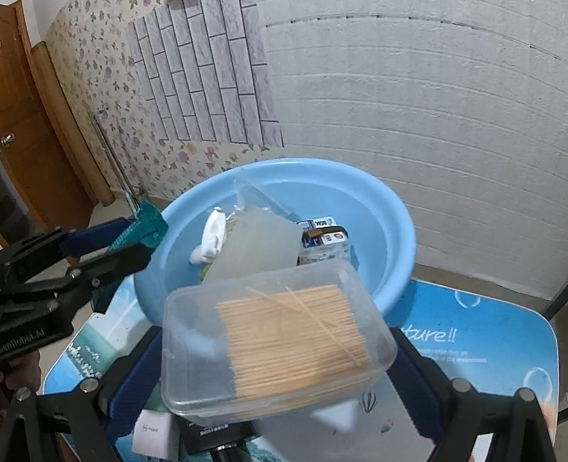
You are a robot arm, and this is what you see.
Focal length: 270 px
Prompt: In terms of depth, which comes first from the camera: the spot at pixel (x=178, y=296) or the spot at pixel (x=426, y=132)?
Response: The spot at pixel (x=178, y=296), I think.

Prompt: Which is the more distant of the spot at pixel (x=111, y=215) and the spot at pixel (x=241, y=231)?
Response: The spot at pixel (x=111, y=215), I'd say.

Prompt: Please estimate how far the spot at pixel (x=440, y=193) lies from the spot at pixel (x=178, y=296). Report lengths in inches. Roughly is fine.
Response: I'd say 30 inches.

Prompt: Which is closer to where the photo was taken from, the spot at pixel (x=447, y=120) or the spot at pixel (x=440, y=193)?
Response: The spot at pixel (x=447, y=120) is in front.

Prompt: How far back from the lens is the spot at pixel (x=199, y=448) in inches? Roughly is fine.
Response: Looks like 6 inches.

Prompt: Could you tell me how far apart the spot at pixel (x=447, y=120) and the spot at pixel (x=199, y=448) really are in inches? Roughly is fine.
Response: That's roughly 30 inches.

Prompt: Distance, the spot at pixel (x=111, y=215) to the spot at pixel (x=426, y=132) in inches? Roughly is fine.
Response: Around 75 inches, point to point.

